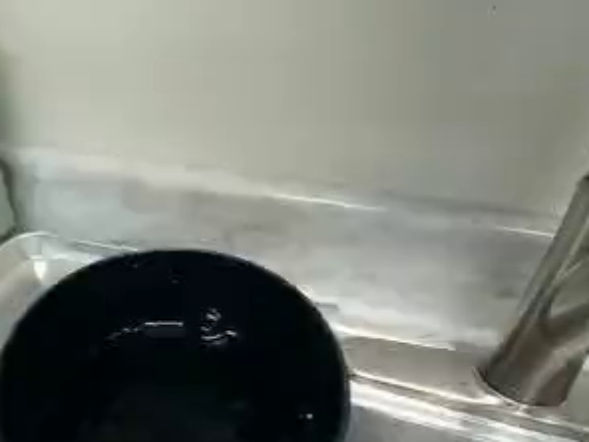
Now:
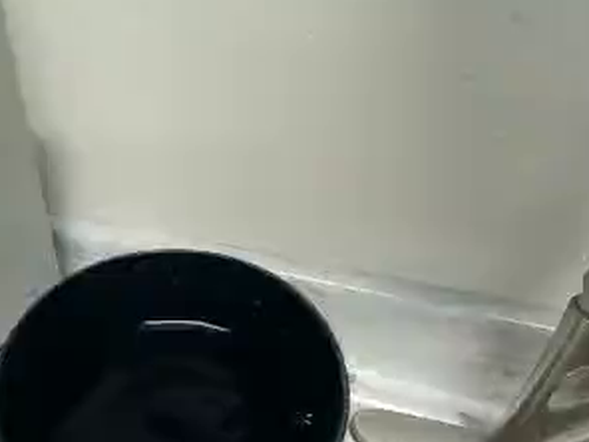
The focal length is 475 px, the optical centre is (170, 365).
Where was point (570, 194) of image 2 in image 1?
[573, 72]
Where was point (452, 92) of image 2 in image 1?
out of view
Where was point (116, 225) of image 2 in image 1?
[70, 150]
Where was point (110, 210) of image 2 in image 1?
[63, 132]
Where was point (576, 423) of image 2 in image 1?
[588, 321]
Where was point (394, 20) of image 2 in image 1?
out of view
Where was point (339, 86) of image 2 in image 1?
out of view
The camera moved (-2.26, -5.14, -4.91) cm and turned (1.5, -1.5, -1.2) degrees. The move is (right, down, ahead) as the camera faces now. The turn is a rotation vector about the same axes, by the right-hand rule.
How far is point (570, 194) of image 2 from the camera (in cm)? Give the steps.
In image 1: (573, 72)
Lens distortion: too large to triangulate
Depth by eye ~ 35.3 cm
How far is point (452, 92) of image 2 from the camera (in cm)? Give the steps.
In image 1: out of view, so can't triangulate
Depth by eye ~ 34.8 cm
